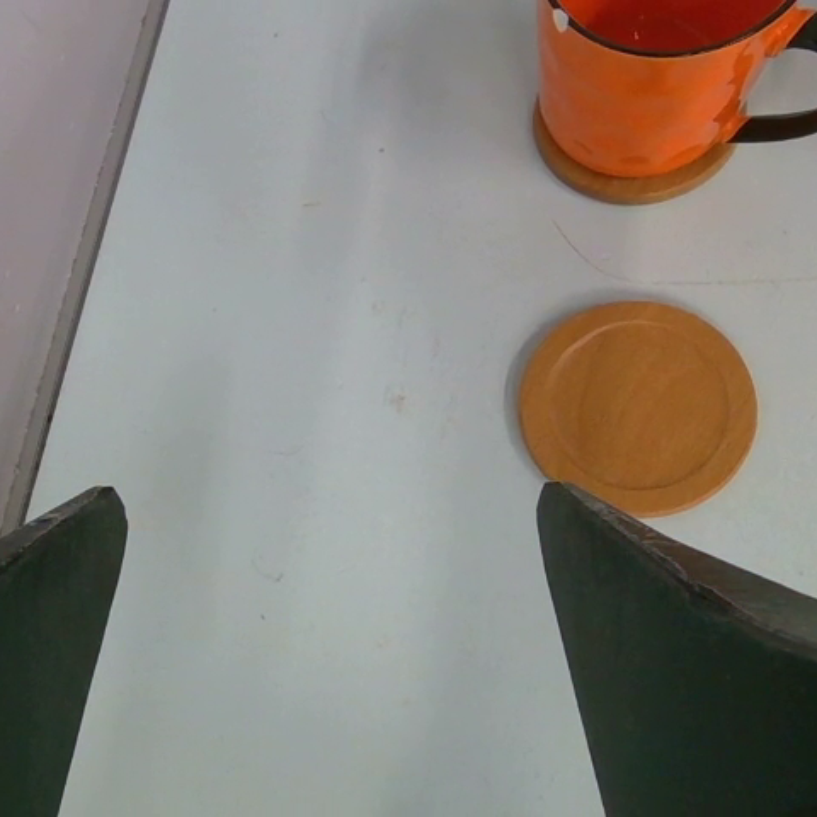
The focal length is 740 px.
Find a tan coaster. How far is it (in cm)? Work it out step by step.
Pixel: (639, 392)
Edges: (532, 358), (748, 451)
Span in the image = √((748 - 532)² + (451 - 358)²) = 235 px
Actual span ≈ 8.9 cm
Distance from the camera = focal length × actual span / span in the image = 740 × 8.9 / 235 = 28.0 cm
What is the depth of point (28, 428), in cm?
38.0
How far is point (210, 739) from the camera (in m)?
0.302
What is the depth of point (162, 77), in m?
0.406
